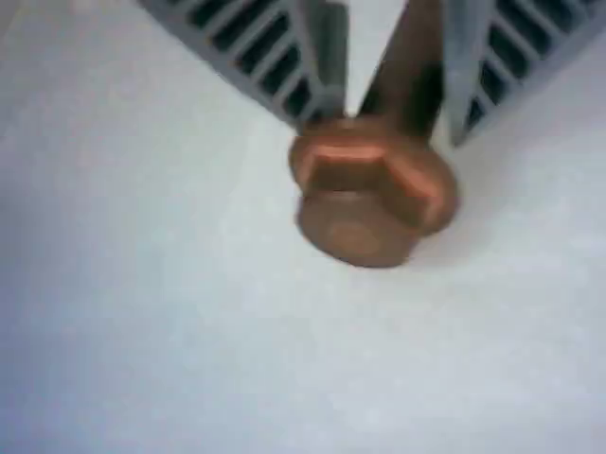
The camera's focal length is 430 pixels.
Question: I want to know how far the spot at <286, 226> is from the camera.
A. 34.2 centimeters
B. 16.1 centimeters
C. 72.8 centimeters
Answer: B. 16.1 centimeters

Question: I want to know how far the spot at <1, 132> is from the camera.
A. 6.2 centimeters
B. 11.6 centimeters
Answer: B. 11.6 centimeters

Question: I want to know how far the spot at <1, 364> is from the camera.
A. 60.1 centimeters
B. 7.1 centimeters
C. 14.4 centimeters
D. 29.4 centimeters
Answer: C. 14.4 centimeters

